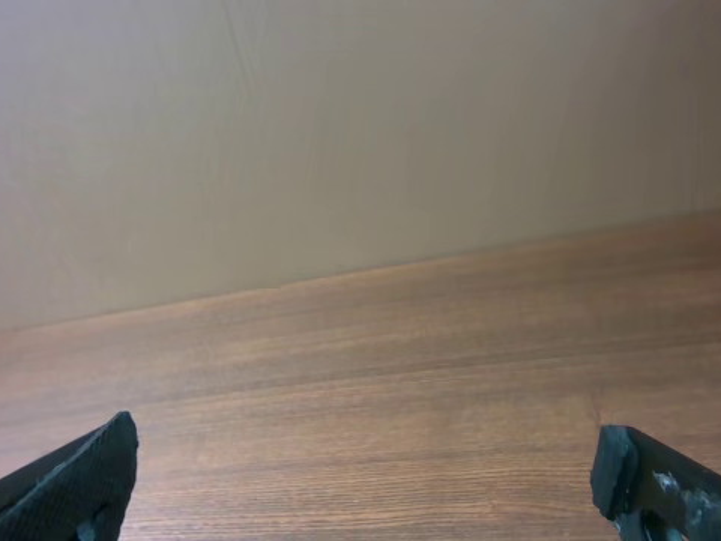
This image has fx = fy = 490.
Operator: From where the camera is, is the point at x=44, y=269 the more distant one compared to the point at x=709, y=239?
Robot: yes
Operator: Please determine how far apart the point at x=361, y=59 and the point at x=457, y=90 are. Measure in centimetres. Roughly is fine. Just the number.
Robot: 11
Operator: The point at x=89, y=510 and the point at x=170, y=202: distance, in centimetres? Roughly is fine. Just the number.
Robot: 62
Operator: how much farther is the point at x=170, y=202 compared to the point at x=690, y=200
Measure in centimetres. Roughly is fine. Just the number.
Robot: 9
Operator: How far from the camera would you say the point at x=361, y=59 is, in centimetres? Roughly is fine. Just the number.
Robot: 54
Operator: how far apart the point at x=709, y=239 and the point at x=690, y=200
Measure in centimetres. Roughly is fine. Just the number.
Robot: 8
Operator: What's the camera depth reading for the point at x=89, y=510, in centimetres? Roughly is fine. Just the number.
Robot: 8
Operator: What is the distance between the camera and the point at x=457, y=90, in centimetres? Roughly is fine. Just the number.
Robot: 54
